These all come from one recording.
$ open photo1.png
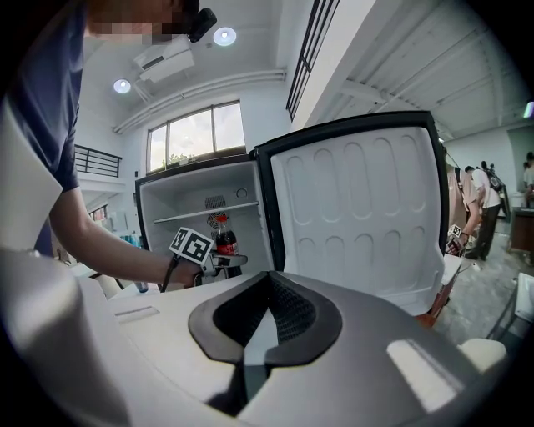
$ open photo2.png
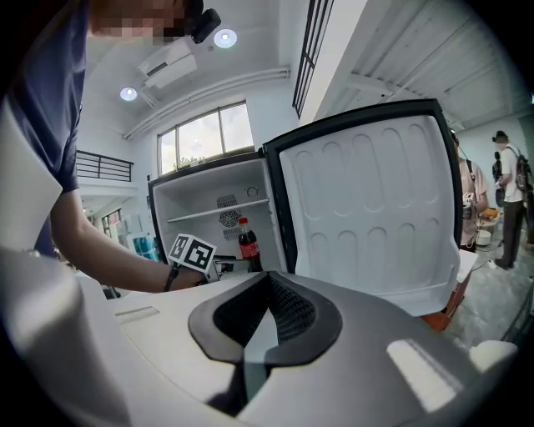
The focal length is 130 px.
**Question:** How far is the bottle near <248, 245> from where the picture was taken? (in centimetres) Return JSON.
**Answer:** {"result_cm": 39.7}

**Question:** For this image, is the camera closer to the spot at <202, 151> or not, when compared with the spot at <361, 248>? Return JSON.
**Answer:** {"result": false}

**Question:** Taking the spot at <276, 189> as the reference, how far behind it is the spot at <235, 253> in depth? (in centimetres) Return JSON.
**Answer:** {"result_cm": 27.0}

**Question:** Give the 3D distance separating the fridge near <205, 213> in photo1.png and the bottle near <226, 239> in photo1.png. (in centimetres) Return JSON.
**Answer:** {"result_cm": 10.4}

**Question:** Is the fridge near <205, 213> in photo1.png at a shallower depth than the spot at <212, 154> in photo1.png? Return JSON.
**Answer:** {"result": true}

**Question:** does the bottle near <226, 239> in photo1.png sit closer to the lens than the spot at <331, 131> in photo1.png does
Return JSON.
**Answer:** {"result": false}

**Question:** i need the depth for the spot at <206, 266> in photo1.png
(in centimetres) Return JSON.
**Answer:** {"result_cm": 27.1}

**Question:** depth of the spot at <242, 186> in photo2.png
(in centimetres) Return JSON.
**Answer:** {"result_cm": 53.8}

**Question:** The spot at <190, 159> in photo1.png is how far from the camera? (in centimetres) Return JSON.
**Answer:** {"result_cm": 323.7}

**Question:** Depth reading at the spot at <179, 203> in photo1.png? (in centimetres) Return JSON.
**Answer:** {"result_cm": 49.4}

